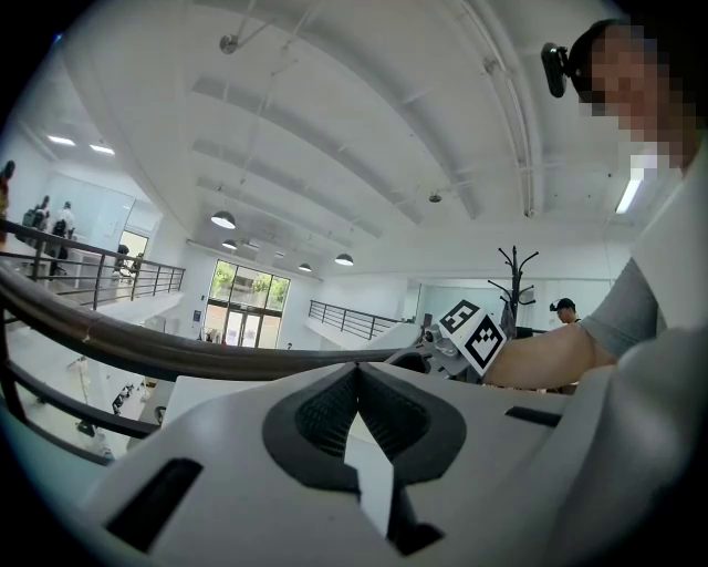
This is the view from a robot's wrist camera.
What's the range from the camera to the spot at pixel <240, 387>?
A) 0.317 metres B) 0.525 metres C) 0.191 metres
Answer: C) 0.191 metres
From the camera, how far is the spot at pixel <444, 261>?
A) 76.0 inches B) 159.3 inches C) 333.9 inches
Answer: B) 159.3 inches
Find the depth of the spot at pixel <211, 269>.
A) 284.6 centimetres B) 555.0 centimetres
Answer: B) 555.0 centimetres
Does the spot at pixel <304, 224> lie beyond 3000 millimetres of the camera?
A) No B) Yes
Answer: B) Yes
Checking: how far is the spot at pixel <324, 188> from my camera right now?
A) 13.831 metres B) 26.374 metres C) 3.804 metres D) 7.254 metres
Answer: C) 3.804 metres
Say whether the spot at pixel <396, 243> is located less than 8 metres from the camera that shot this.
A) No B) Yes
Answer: B) Yes
